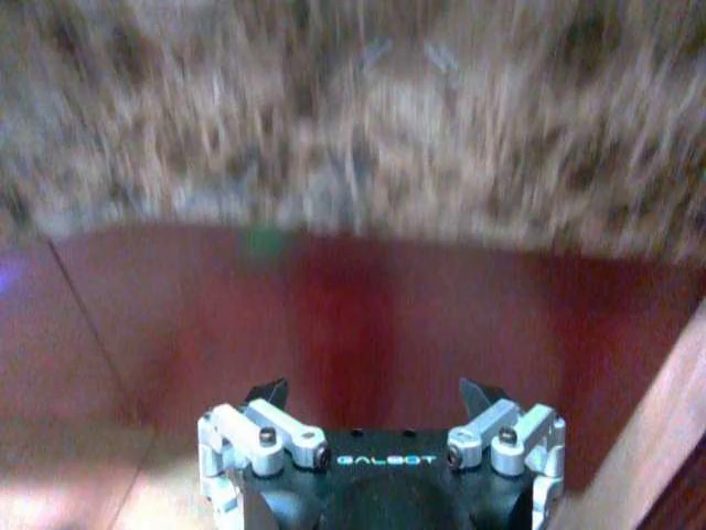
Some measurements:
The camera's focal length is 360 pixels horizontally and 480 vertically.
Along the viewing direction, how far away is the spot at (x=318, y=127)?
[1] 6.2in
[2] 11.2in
[2]

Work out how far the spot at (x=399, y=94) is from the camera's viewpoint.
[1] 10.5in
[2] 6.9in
[1]

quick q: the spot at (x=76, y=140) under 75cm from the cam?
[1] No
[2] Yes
[2]

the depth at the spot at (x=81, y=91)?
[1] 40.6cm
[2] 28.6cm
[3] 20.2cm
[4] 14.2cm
[2]

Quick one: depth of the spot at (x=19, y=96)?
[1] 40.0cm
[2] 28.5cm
[2]

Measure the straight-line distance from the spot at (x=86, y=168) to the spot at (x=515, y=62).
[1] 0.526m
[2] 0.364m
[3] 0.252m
[2]

